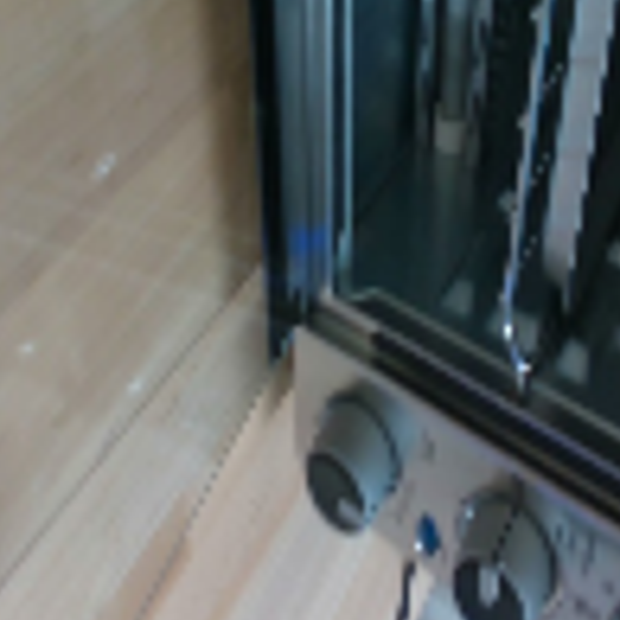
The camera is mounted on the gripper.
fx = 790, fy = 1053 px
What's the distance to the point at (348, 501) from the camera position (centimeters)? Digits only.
30.2

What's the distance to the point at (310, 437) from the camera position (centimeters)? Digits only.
33.9

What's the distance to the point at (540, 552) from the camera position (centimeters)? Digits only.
27.6

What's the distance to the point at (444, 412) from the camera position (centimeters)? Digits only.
28.8

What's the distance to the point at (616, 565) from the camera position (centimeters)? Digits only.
26.6

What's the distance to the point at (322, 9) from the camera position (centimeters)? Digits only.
25.7

